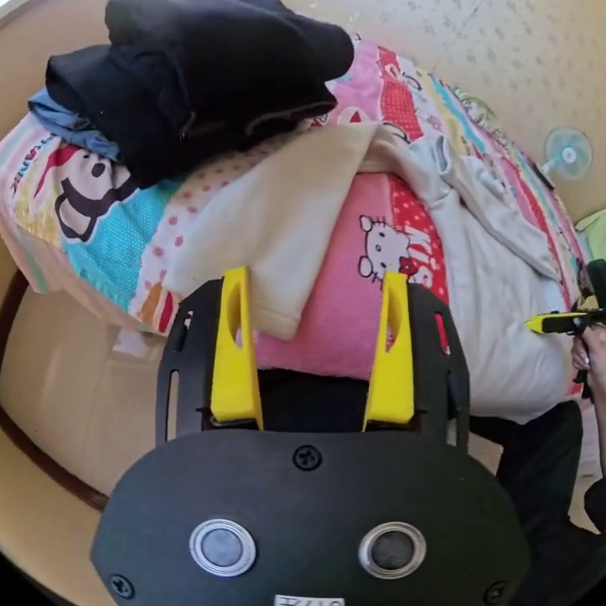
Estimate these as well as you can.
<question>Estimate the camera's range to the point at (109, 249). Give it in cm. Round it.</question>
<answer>16 cm</answer>
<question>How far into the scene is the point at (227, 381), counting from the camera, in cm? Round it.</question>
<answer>7 cm</answer>
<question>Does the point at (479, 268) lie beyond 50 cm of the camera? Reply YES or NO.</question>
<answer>NO</answer>
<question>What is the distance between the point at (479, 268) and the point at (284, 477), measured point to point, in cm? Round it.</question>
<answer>32 cm</answer>
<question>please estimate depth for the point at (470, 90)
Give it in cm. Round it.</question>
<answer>79 cm</answer>
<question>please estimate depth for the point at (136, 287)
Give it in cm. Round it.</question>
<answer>17 cm</answer>
